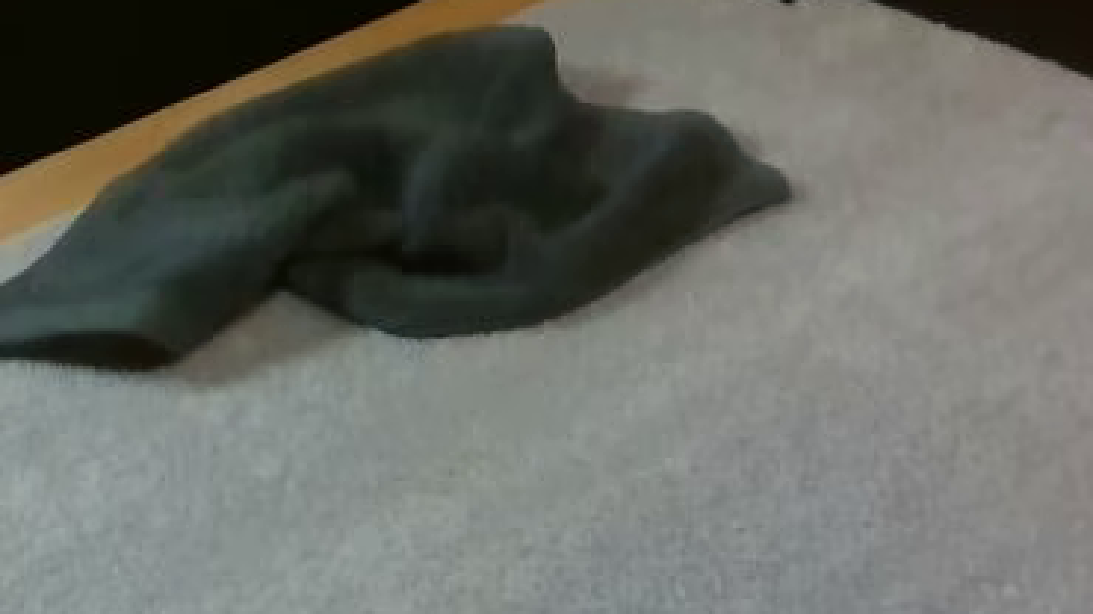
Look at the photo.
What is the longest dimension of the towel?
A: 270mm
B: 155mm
A
